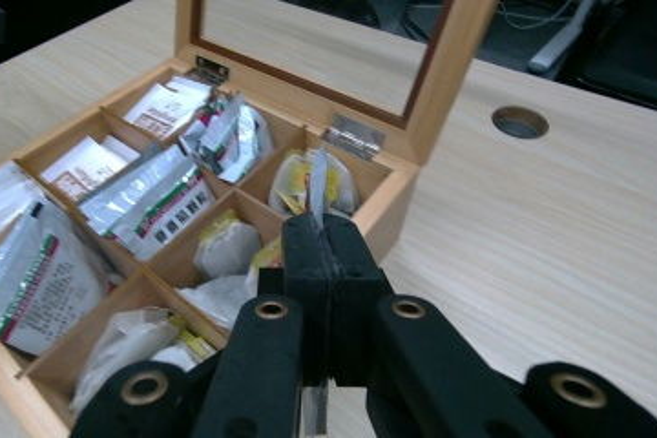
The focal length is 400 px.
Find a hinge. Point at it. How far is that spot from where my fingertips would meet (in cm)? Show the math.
Where the fingertips would meet: pixel (311, 241), depth ≈ 11.2 cm
Hinge: pixel (349, 135), depth ≈ 25.9 cm
Forward = object depth − fingertip depth = 25.9 − 11.2 = 14.7 cm
Right of the fingertips ≈ 3.6 cm
Down from the fingertips ≈ -6.1 cm
Straight-line distance = √(forward² + right² + down²) = √(14.7² + 3.6² + (-6.1)²) = 16.3 cm
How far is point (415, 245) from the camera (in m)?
0.293
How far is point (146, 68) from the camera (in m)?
0.466
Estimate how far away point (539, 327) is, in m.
0.249
